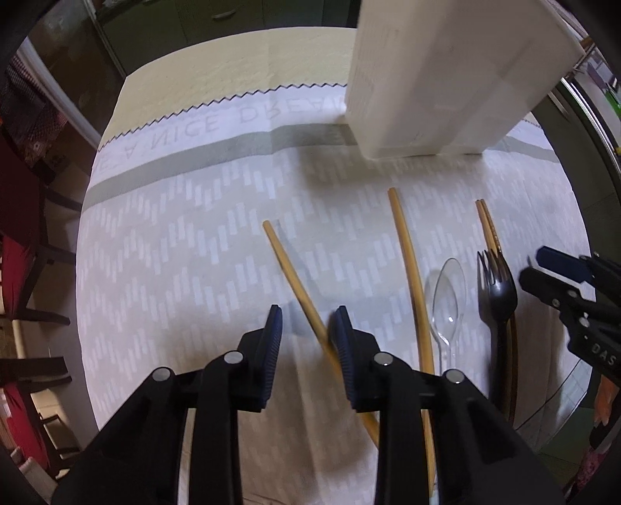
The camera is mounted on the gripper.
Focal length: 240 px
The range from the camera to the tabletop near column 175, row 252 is 13.3 cm.
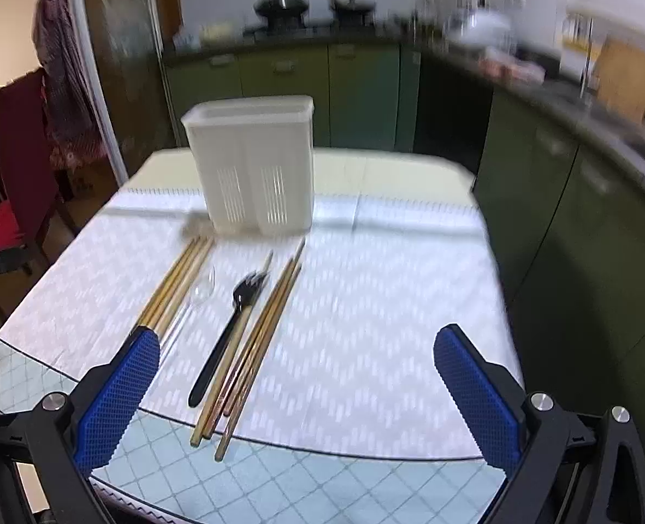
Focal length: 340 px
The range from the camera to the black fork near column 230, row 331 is 31.7 cm.
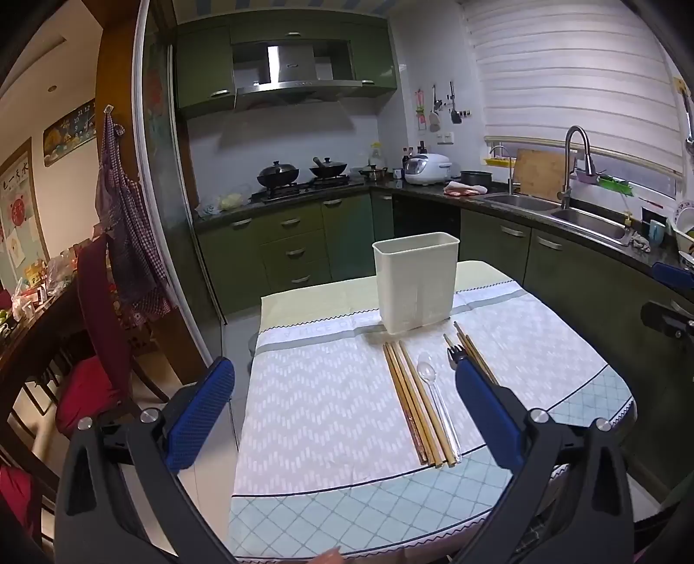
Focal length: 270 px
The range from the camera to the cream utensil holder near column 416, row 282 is 42.9 cm.
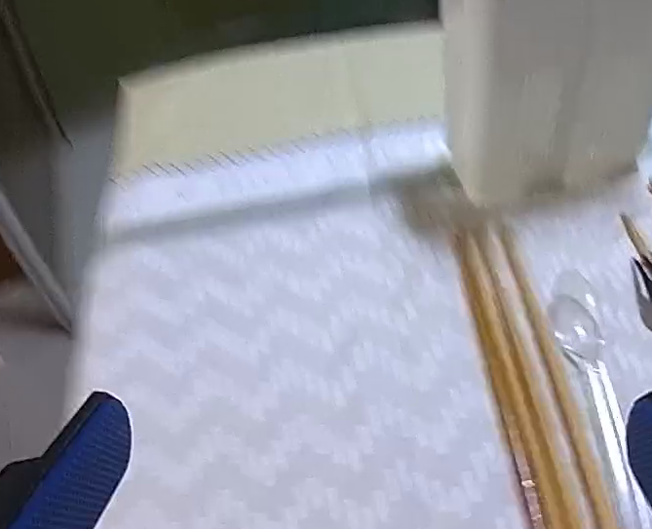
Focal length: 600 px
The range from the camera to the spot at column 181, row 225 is 39.2 cm.
